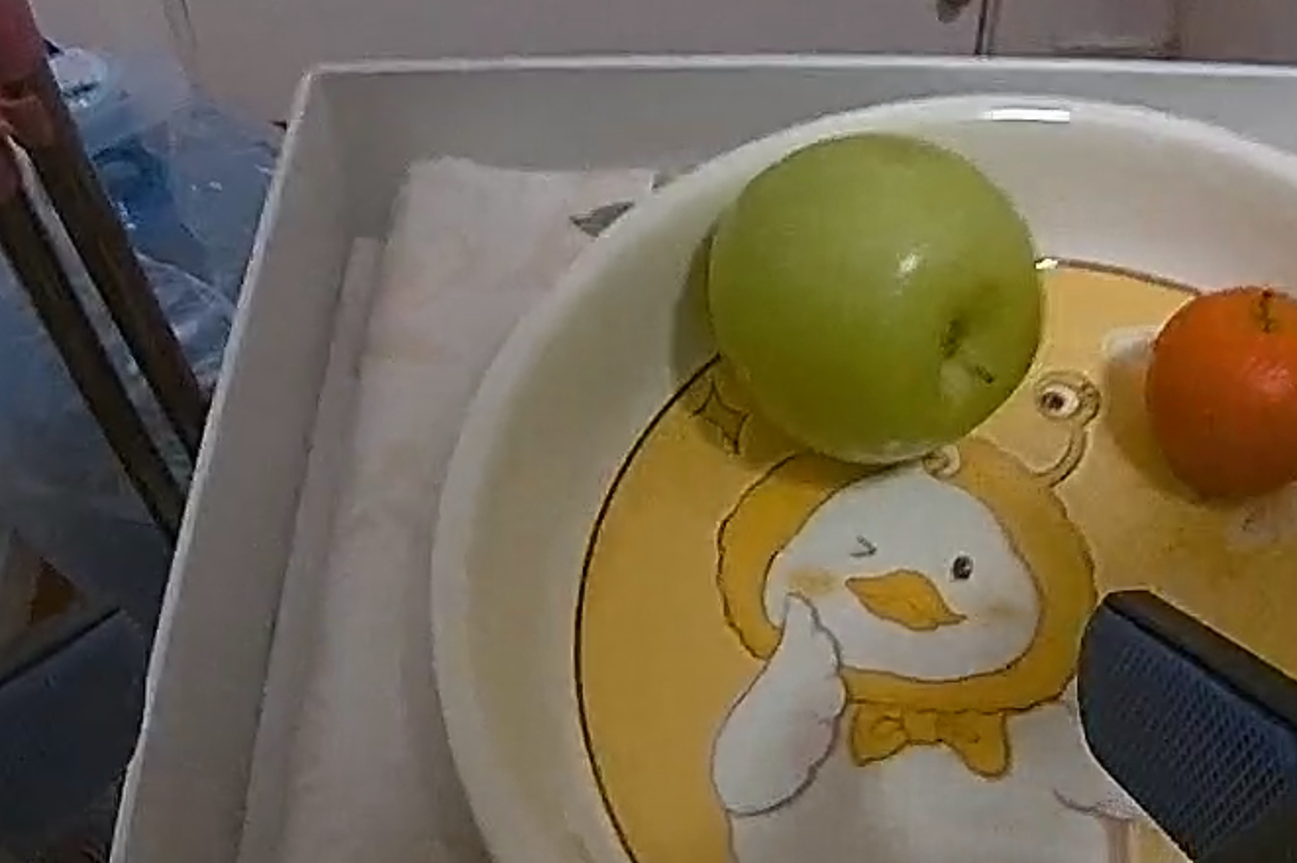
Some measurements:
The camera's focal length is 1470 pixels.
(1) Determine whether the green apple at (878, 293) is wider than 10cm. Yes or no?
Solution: no
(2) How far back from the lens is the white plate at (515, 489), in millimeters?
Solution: 222
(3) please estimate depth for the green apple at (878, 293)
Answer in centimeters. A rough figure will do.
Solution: 22
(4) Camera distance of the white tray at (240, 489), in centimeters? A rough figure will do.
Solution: 22
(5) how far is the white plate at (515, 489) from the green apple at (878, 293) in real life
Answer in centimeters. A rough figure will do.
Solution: 6
